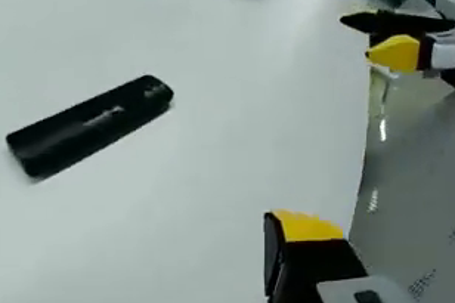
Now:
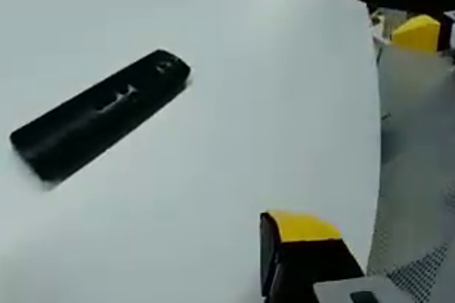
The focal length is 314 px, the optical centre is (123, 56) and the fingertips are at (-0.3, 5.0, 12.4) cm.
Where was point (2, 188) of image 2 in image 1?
out of view
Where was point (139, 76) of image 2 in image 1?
[126, 96]
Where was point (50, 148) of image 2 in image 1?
[41, 151]
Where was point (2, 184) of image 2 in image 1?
out of view
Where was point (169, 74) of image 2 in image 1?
[153, 97]
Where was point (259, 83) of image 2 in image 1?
[242, 108]
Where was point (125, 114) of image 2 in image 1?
[110, 127]
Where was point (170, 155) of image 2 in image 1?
[147, 166]
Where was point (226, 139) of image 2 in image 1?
[202, 156]
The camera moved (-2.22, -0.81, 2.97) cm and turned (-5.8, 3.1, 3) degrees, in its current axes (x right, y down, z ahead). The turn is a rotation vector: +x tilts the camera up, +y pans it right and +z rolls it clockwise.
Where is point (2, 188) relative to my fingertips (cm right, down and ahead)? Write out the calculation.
Same point in image 1: out of view, so can't triangulate
Depth by eye ≈ 16.4 cm
Right of the camera ≈ -7.2 cm
Down from the camera ≈ 7.8 cm
Offset = (right, down, depth) - fingertips = (-7.2, 7.8, 16.4) - (-0.3, 5.0, 12.4) = (-6.9, 2.8, 4.0) cm
Between the fingers? no
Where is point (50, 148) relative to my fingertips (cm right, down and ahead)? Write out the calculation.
Same point in image 1: (41, 151)
Lens distortion: small
With the camera's turn undone = (41, 151) rotated by (5.8, -3.1, -3) degrees = (29, 123)
Shift in y = 123 - 148 = -25 px
Pixels from centre = 123 - 56 = 67 px
Depth = (focal length · move down - pixels from centre · move ahead) / shift = (314 · (-0.81) - 67 · 2.97) / (-25) = (-254.34 - 198.99) / (-25) = -453.33 / (-25) = 18.1 cm
Right of the camera ≈ -4.4 cm
Down from the camera ≈ 5.6 cm
Offset = (right, down, depth) - fingertips = (-4.4, 5.6, 18.1) - (-0.3, 5.0, 12.4) = (-4.1, 0.6, 5.7) cm
Between the fingers? no
